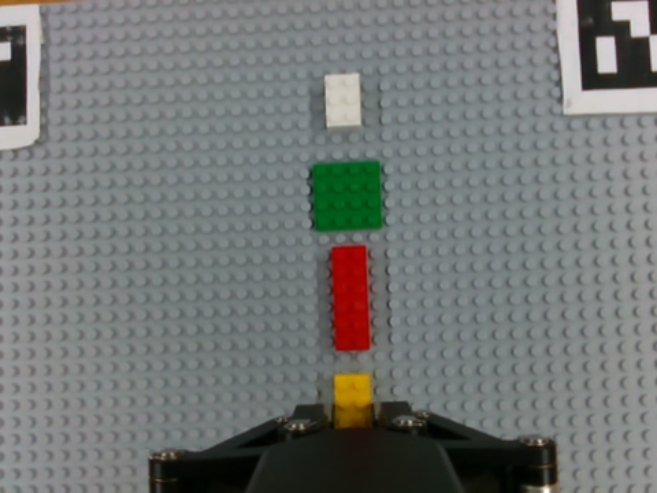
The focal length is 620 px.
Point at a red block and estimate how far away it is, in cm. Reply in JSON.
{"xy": [346, 255], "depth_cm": 28.1}
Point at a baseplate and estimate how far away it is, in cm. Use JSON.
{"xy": [122, 273], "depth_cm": 29.3}
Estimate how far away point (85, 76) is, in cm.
30.1
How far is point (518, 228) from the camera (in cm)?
28.7
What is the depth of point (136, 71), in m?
0.30
